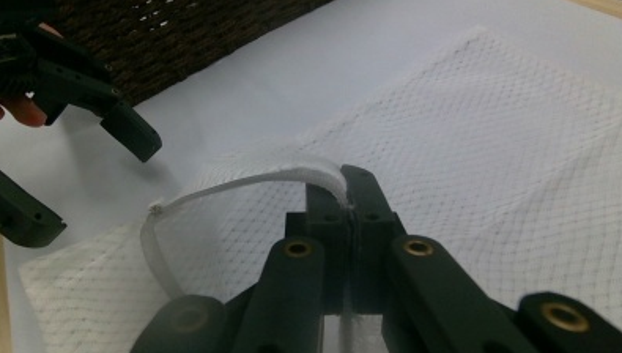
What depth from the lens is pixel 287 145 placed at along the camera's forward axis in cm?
26.4

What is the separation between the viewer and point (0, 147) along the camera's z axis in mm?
322

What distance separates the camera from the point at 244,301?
0.067 meters

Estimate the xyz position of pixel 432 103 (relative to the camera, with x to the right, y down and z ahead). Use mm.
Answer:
(94, -57, 265)

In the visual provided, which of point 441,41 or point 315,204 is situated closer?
point 315,204

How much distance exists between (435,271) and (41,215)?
0.569 feet

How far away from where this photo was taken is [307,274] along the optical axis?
64mm

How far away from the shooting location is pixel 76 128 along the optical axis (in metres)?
0.319

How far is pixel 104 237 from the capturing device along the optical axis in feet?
0.790

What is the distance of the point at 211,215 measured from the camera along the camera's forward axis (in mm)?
232

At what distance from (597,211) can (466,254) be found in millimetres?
81

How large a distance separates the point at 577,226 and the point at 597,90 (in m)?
0.117

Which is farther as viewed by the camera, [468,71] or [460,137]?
[468,71]

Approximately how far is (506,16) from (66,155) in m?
0.414

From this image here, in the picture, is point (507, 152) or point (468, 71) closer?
point (507, 152)

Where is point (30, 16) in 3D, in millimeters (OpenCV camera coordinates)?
(-152, -87, 182)

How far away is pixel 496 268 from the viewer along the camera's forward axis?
7.50 inches
